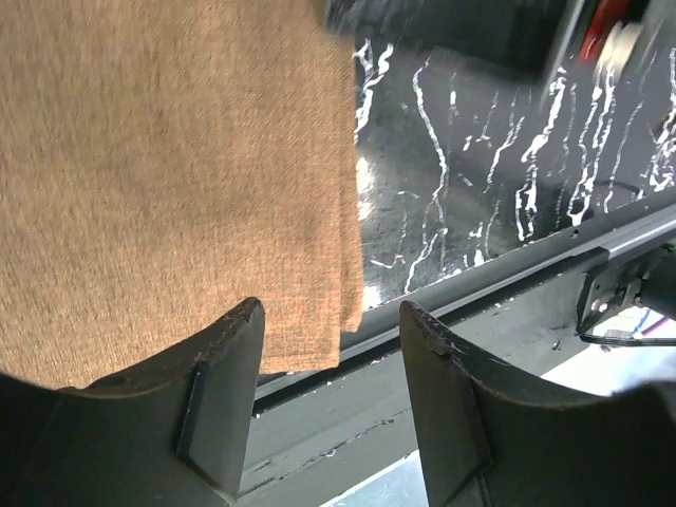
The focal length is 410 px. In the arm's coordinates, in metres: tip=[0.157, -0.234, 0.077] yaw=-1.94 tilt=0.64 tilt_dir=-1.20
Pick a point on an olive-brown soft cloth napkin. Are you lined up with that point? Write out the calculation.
Olive-brown soft cloth napkin: pixel (176, 148)
Spot straight below the gripper: (268, 241)
Gap right in the image ≈ -0.035 m
Gap up in the image ≈ 0.049 m
Image right, in the arm's axes = (cos(yaw), sin(yaw)) = (cos(-1.94), sin(-1.94)) = (-0.361, -0.933)
Image up, in the arm's axes = (-sin(yaw), cos(yaw)) = (0.933, -0.361)
Move = gap right · image right + gap up · image up = -0.035 · (-0.361, -0.933) + 0.049 · (0.933, -0.361) = (0.058, 0.015) m
New position = tip + move = (0.157, -0.234) + (0.058, 0.015) = (0.215, -0.219) m
Length of the move = √(0.058² + 0.015²) = 0.060 m
Lined up (within 0.02 m)? 0.060 ≥ 0.02, so no
